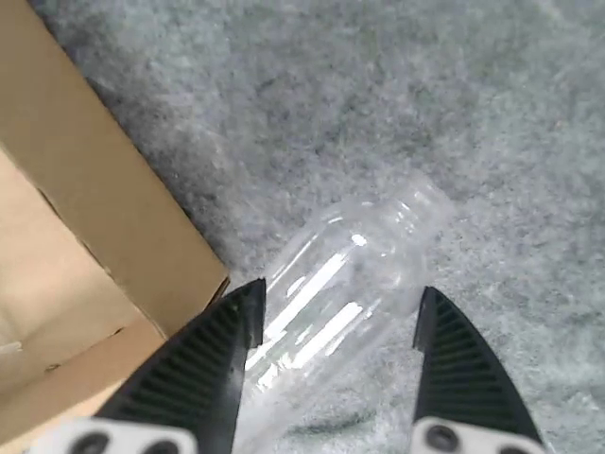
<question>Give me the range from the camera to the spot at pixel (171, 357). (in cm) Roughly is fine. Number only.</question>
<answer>10</answer>
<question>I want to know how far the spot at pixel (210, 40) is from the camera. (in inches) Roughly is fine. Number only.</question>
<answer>6</answer>
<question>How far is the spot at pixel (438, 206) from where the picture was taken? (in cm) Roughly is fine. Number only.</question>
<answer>16</answer>
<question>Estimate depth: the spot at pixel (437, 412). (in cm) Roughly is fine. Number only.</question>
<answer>8</answer>
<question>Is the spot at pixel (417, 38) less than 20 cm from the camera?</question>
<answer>Yep</answer>
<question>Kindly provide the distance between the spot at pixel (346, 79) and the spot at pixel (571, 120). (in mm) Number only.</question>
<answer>78</answer>
